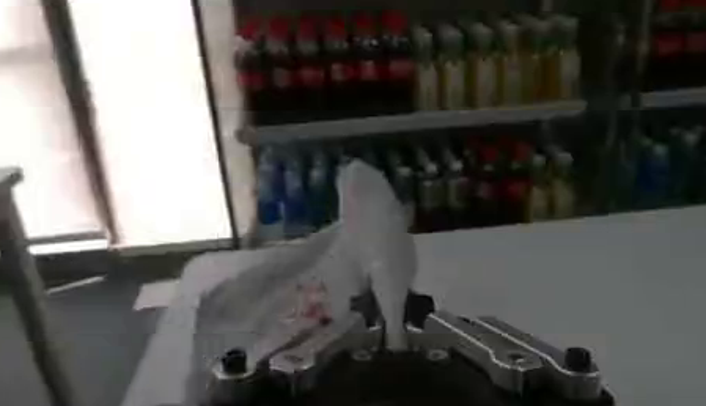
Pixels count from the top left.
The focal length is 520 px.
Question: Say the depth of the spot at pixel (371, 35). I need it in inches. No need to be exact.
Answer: 49

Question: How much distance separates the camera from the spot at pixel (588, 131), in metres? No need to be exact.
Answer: 1.44

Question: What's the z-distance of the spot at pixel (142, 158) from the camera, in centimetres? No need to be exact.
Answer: 199

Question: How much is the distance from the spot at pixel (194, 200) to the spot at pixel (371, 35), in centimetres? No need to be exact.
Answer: 114

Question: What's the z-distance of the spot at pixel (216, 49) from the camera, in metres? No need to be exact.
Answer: 1.72

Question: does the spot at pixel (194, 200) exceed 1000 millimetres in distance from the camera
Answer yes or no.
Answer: yes

